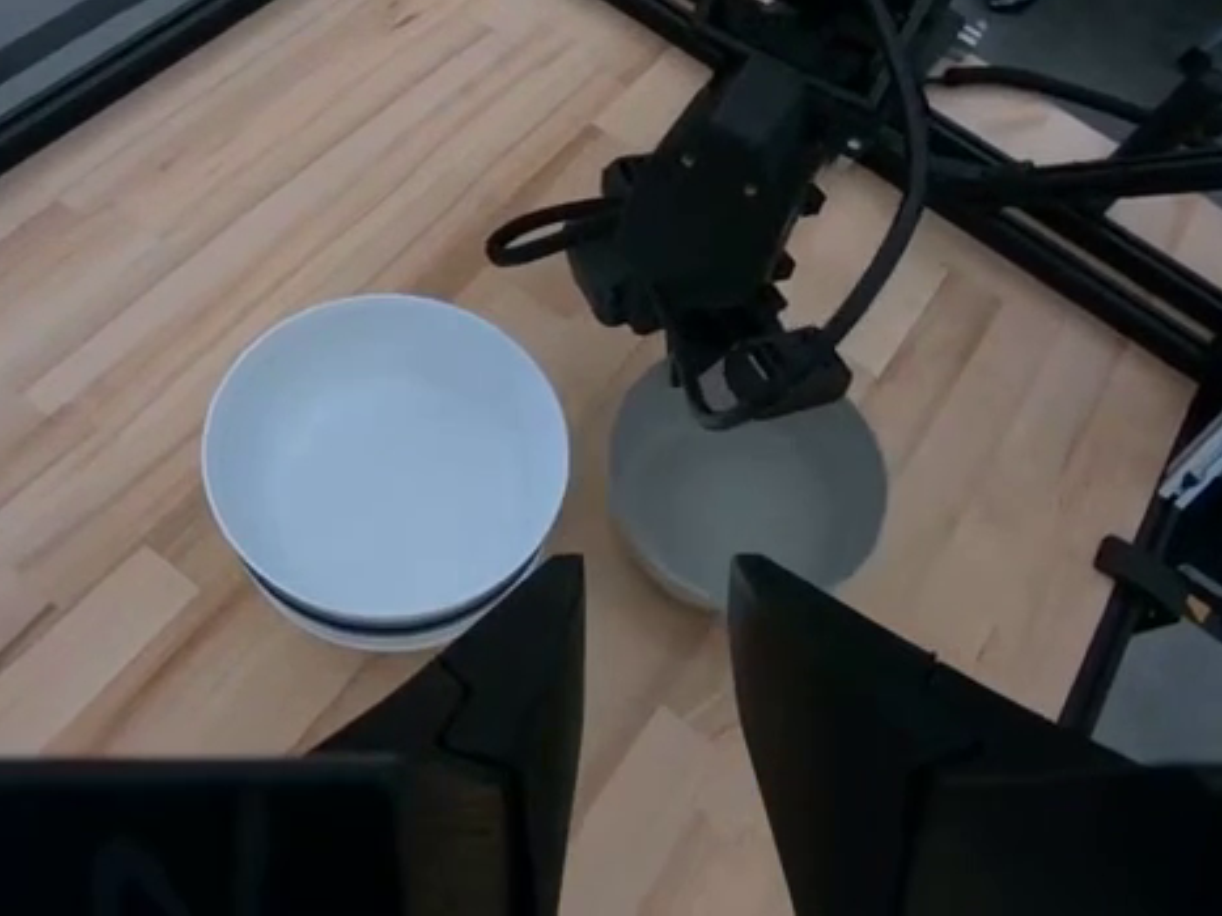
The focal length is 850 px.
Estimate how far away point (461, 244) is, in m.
0.571
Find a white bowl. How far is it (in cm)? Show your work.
Pixel: (383, 446)
Endpoints: (202, 461), (566, 461)
Size in pixels = 566 - 202 = 364 px
True size ≈ 15.7 cm
Depth = focal length * true size / size in pixels = 850 * 15.7 / 364 = 36.7 cm
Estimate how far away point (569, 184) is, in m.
0.608
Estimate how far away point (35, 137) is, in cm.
54.5
